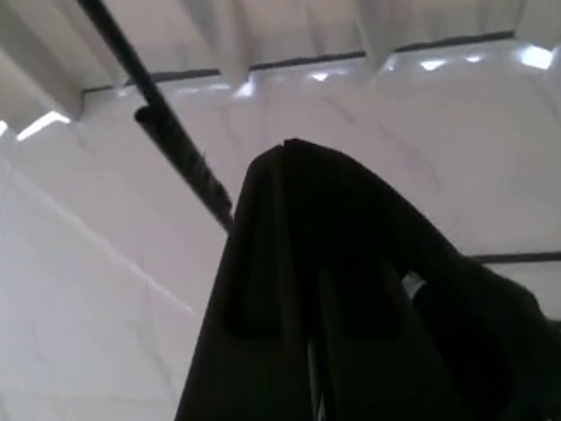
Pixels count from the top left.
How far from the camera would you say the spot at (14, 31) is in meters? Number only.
1.43
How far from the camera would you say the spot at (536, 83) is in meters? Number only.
1.39
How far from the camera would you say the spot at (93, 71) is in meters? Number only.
1.62
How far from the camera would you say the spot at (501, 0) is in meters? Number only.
1.37
